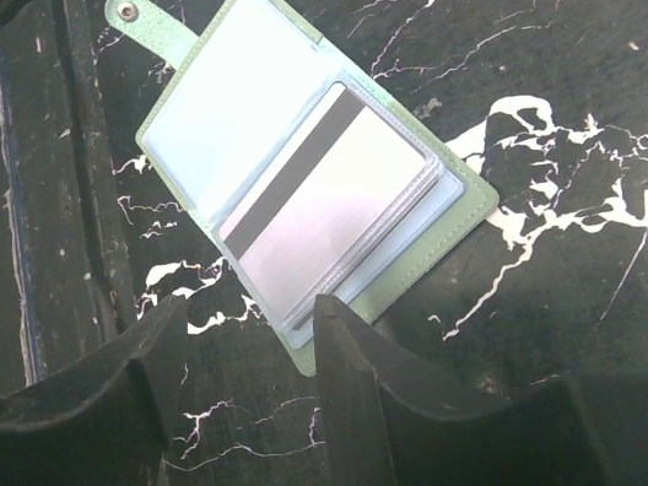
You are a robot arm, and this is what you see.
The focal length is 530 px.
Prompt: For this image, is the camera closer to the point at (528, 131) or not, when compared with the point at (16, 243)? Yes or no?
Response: yes

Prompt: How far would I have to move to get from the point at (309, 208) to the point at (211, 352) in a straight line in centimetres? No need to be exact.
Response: Roughly 9 centimetres.

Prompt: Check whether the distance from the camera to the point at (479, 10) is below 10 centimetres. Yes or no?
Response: no

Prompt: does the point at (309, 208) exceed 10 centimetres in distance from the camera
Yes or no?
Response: yes

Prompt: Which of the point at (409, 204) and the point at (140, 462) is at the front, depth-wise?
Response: It looks like the point at (140, 462) is nearer.

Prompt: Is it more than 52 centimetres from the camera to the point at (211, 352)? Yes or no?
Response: no

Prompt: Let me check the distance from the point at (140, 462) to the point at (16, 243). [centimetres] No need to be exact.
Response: It's about 30 centimetres.

